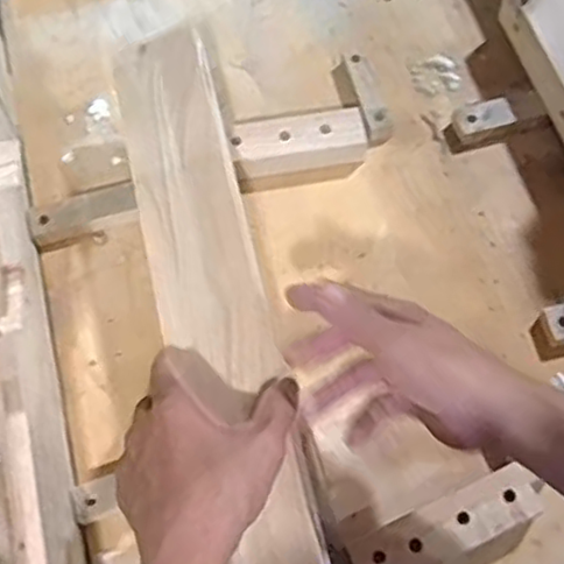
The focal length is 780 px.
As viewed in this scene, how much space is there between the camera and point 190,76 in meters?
0.626

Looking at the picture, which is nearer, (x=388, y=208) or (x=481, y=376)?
(x=481, y=376)

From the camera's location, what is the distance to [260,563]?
50.8cm

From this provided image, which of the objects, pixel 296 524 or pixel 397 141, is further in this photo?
pixel 397 141

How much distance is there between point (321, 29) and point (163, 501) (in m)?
0.503

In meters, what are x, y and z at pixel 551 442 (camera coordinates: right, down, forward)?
(0.153, 0.091, 0.435)

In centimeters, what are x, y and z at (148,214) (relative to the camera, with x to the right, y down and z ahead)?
(-10.2, -5.2, 61.0)

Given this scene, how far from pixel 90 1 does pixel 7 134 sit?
0.199m

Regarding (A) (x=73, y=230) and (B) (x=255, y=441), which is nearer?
(B) (x=255, y=441)

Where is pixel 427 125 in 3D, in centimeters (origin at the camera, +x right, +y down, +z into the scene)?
(13.6, -14.7, 71.9)

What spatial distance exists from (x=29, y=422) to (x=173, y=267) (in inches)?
5.77

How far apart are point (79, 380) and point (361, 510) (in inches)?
9.51

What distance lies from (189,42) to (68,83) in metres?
0.178

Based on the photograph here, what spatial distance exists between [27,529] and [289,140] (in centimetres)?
37.1

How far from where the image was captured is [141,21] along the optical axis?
2.571 feet

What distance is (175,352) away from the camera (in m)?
0.564

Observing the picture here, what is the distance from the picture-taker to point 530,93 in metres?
0.717

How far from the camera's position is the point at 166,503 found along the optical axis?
1.473ft

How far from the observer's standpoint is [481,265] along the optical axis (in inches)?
25.95

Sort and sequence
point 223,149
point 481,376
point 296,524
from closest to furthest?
point 481,376 → point 296,524 → point 223,149

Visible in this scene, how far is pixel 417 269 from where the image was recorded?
2.163 ft

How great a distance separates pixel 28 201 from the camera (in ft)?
2.290

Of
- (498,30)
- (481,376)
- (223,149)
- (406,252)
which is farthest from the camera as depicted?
(498,30)
